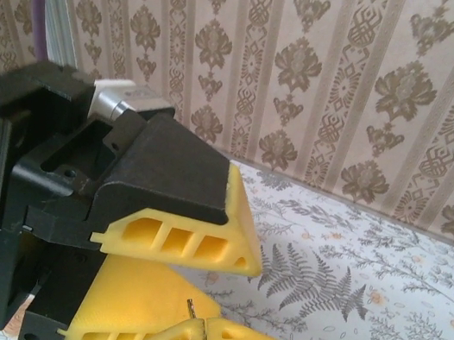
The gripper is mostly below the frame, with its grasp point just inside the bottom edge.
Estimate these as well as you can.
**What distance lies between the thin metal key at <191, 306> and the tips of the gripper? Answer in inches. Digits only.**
1.8

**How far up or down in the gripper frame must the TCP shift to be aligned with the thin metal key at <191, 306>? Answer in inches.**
down 0.9

